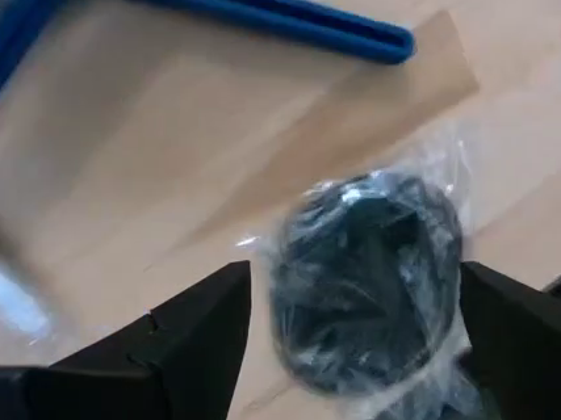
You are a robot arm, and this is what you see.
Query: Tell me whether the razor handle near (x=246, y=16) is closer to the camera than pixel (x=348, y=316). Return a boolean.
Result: true
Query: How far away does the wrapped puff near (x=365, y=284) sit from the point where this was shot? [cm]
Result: approximately 15.3 centimetres
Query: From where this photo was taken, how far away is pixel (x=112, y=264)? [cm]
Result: approximately 13.9 centimetres
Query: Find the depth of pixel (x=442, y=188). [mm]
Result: approximately 151 millimetres
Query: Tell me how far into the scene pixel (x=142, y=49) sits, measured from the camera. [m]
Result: approximately 0.117 metres
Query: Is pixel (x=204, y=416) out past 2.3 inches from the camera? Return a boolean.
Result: true
